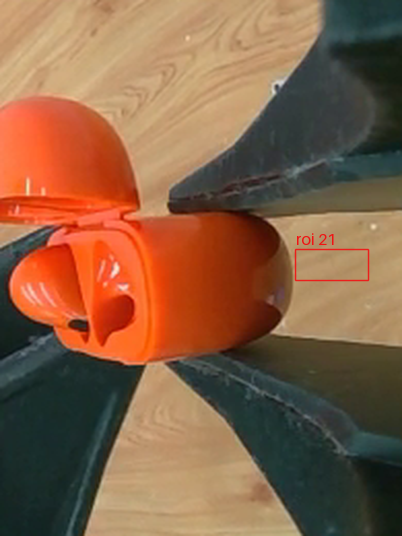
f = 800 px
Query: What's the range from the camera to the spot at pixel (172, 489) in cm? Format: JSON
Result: {"value_cm": 51.7}
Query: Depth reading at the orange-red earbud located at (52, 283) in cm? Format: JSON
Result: {"value_cm": 12.5}
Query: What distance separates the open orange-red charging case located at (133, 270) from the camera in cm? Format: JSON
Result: {"value_cm": 10.8}
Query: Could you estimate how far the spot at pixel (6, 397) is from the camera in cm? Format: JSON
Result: {"value_cm": 14.8}
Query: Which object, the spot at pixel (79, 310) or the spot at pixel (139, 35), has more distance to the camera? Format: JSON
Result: {"value": "spot at pixel (139, 35)"}
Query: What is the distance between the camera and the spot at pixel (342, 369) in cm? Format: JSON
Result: {"value_cm": 10.5}
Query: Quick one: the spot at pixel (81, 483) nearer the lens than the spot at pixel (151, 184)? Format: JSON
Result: {"value": true}
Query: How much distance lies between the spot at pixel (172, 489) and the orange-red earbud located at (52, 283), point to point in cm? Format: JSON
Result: {"value_cm": 41.6}
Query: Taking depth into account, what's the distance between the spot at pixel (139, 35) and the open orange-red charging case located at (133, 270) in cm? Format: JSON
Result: {"value_cm": 46.8}
